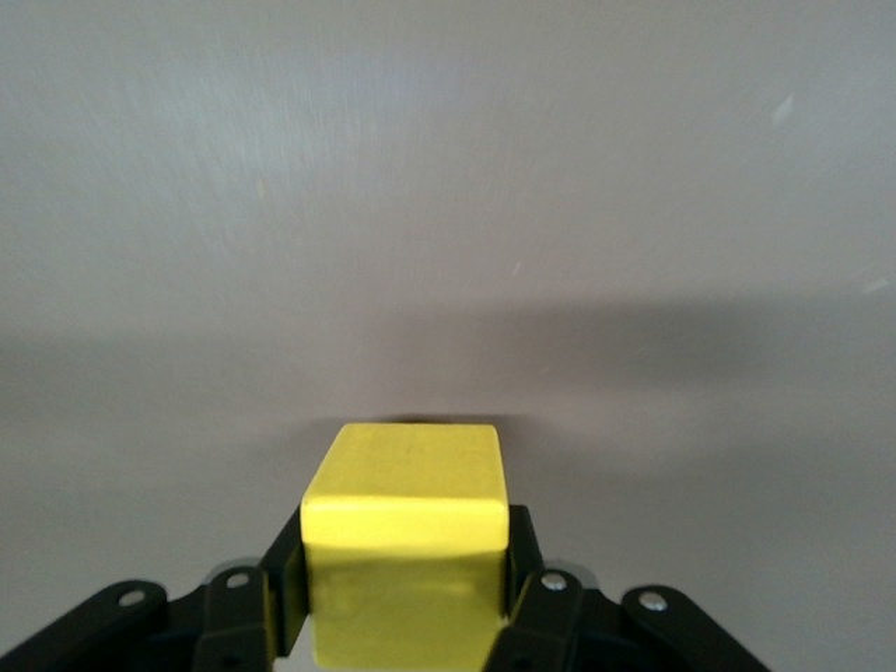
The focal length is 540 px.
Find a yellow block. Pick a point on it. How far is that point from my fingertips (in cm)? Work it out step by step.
Where the fingertips would meet: at (415, 535), depth ≈ 16.4 cm
Yellow block: at (406, 500), depth ≈ 12.8 cm
Forward = object depth - fingertip depth = 12.8 - 16.4 = -3.6 cm
Right of the fingertips ≈ 0.0 cm
Down from the fingertips ≈ -2.1 cm
Straight-line distance = √(forward² + right² + down²) = √((-3.6)² + 0.0² + (-2.1)²) = 4.2 cm
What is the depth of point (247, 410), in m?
0.197
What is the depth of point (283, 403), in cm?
19.5
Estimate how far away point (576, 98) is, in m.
0.172
